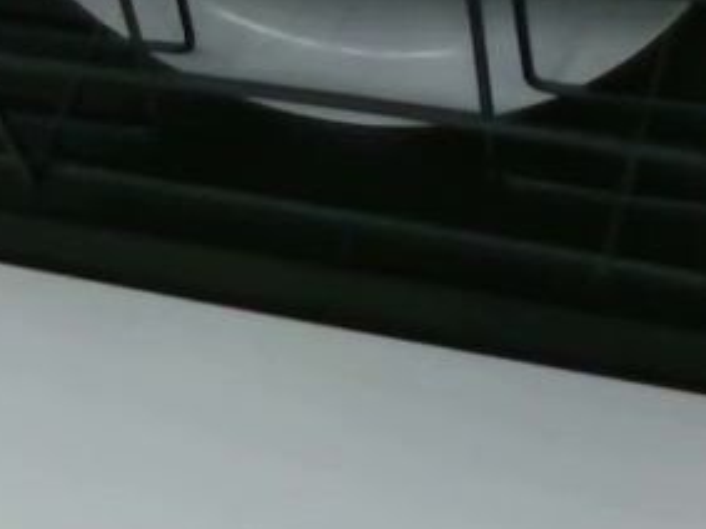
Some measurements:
Prompt: Distance of point <255, 522> from the lens, in cm? Leave out the unit.
Response: 35.6

Prompt: Distance of point <113, 46> from the lens, in cm? Leave out the unit.
Response: 41.1

Prompt: Distance of point <245, 143> from the lens, in cm? Leave out the unit.
Response: 39.5

Prompt: Distance of point <692, 230> from the lens, in cm? Leave out the unit.
Response: 35.8

Prompt: Distance of point <575, 400> from the lens, in cm? Leave out the unit.
Response: 36.7

Prompt: Distance of point <387, 490> from the lens, in cm? Leave out the unit.
Response: 35.8

